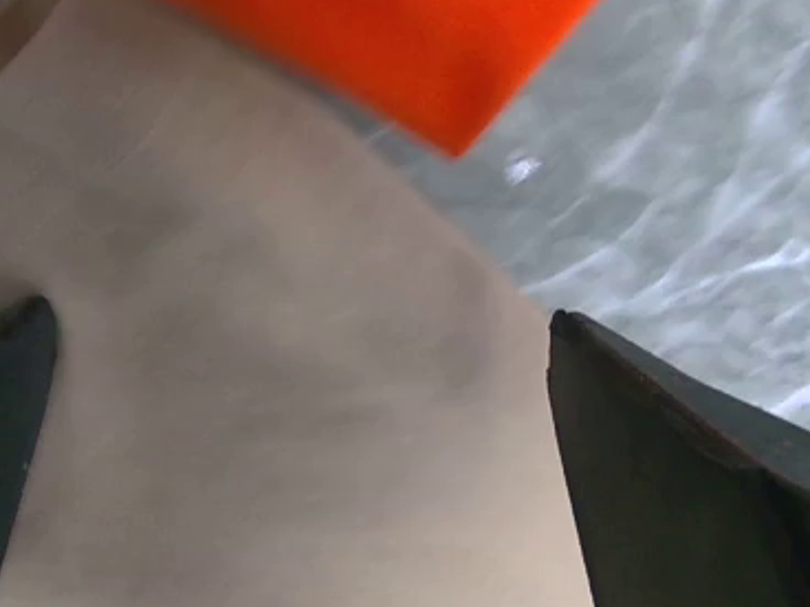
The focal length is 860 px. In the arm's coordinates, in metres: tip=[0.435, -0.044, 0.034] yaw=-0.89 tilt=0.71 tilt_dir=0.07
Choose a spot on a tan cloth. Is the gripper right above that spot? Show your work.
Tan cloth: at (298, 526)
Spot straight below the gripper: (259, 289)
Gap right in the image ~ 0.010 m
Gap up in the image ~ -0.062 m
Image right, in the arm's axes = (cos(yaw), sin(yaw)) = (cos(-0.89), sin(-0.89)) = (0.629, -0.777)
Image up, in the arm's axes = (-sin(yaw), cos(yaw)) = (0.777, 0.629)
Move = gap right * image right + gap up * image up = 0.010 * (0.629, -0.777) + (-0.062) * (0.777, 0.629) = (-0.042, -0.047) m
Target = tip + move = (0.435, -0.044) + (-0.042, -0.047) = (0.393, -0.091) m
Length of the move = sqrt((-0.042)**2 + (-0.047)**2) = 0.063 m
Lined up (within 0.02 m)? 0.063 >= 0.02, so no
